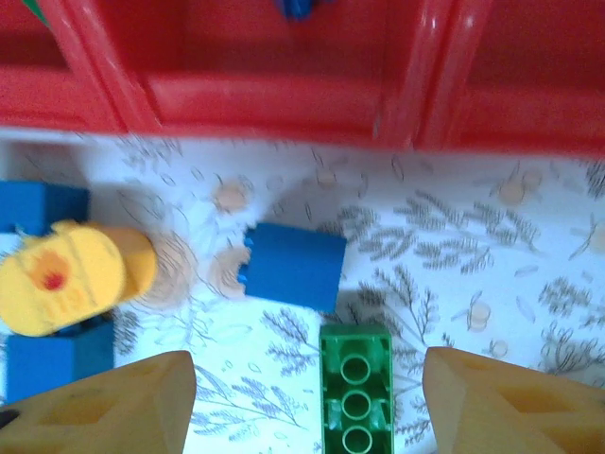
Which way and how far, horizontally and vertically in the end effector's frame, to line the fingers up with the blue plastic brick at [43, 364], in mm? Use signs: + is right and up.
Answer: (-116, -51)
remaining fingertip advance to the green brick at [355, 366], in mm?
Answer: 53
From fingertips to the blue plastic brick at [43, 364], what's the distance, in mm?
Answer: 137
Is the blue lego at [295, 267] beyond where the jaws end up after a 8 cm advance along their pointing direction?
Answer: no
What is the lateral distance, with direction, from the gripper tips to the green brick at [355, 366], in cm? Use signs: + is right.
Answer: +2.2
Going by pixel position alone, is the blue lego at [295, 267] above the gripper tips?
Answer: yes
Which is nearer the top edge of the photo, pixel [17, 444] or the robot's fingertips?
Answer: the robot's fingertips
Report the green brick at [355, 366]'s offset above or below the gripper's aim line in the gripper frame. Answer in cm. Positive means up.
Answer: -5.5
